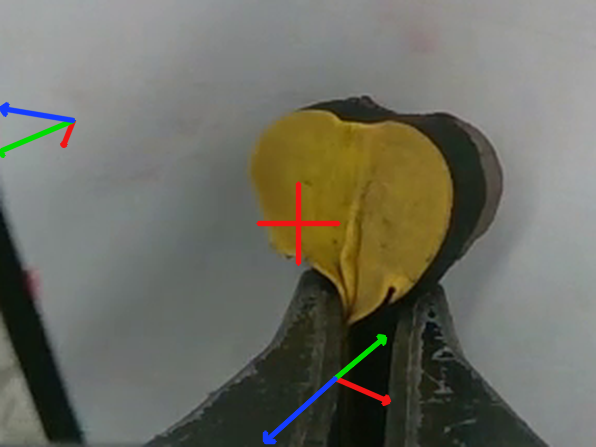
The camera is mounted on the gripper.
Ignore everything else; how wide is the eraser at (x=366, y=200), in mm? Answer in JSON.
{"result_mm": 32}
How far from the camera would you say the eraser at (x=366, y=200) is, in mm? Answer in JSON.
{"result_mm": 127}
